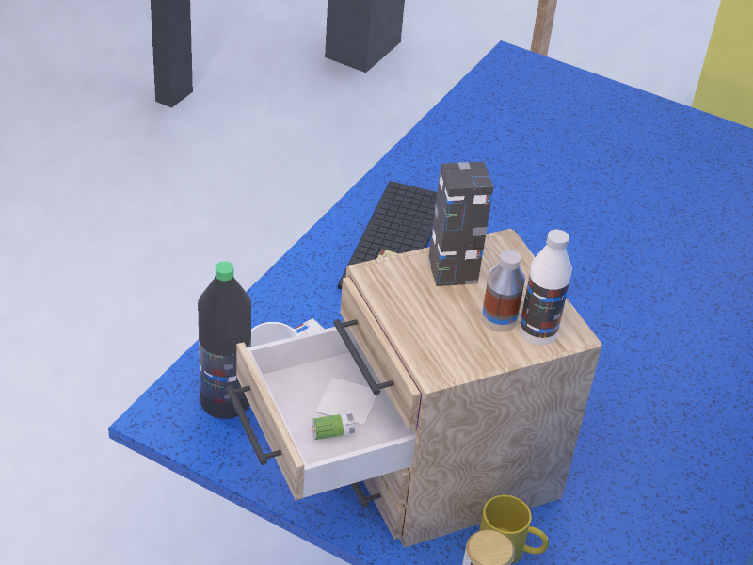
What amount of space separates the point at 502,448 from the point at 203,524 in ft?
4.25

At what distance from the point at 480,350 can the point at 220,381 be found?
1.658 ft

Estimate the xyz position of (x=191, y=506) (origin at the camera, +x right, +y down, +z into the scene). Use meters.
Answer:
(-0.449, 0.542, 3.126)

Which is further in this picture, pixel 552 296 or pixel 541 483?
pixel 541 483

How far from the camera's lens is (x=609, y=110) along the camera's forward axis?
9.992 ft

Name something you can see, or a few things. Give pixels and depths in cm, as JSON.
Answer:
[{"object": "box", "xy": [460, 223], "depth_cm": 191.7}, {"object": "battery", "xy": [332, 426], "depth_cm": 195.5}]

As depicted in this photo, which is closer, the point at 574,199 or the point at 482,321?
the point at 482,321

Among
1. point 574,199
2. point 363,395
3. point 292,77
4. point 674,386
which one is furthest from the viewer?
point 292,77

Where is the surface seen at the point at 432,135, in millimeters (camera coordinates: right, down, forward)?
(127, -334, 2919)

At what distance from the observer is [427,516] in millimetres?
2028

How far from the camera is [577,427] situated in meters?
2.04

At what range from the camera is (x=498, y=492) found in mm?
2067

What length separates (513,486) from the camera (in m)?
2.07

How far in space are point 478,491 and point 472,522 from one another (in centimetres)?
7.9

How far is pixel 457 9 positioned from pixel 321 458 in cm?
336.1

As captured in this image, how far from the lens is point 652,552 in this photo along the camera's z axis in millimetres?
2087

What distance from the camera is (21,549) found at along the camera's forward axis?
3.00 metres

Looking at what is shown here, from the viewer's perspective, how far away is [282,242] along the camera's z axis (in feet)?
12.76
